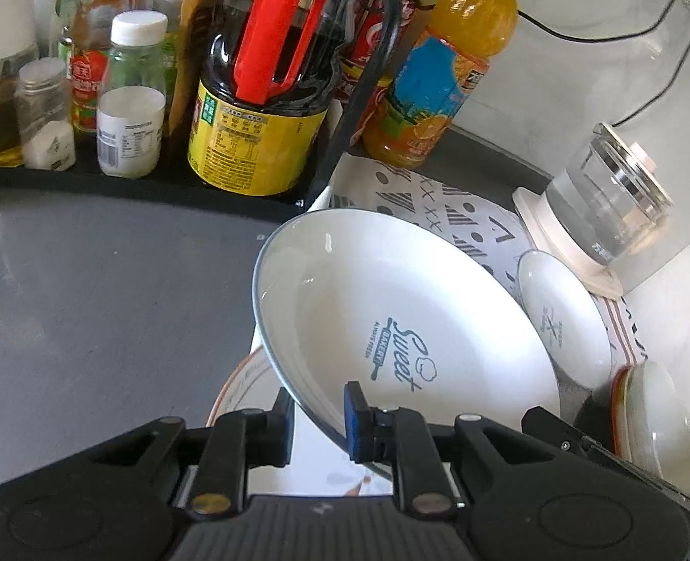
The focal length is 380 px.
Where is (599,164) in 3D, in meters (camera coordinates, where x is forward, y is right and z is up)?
(0.394, 0.333, 0.155)

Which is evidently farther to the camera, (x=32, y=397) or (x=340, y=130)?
(x=340, y=130)

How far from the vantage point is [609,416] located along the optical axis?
25.2cm

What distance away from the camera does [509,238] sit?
0.462 metres

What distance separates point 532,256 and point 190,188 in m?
0.371

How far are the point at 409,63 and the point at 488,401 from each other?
342 millimetres

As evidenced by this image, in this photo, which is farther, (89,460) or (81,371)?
(81,371)

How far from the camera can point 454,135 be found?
0.496 m

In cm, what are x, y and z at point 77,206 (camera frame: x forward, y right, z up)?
(25.0, -21.8, 6.5)

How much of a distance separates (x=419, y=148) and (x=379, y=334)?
0.280 metres

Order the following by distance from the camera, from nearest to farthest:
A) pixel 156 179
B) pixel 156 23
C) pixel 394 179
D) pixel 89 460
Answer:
pixel 89 460, pixel 156 23, pixel 156 179, pixel 394 179

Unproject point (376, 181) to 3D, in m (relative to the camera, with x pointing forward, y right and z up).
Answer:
(0.404, 0.036, 0.109)

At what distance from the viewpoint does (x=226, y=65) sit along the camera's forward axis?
8.70 inches

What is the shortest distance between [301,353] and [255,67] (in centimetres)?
17.6

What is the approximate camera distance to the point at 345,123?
0.802ft

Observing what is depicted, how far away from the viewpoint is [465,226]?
43.5cm

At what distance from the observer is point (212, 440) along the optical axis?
0.079 m

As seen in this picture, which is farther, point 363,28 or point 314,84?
point 363,28

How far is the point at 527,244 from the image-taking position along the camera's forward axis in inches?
18.78

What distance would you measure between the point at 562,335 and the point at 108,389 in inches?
18.10

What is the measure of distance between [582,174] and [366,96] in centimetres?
36.1

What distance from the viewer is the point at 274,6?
0.577ft

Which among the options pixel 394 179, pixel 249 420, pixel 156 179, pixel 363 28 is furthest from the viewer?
pixel 394 179
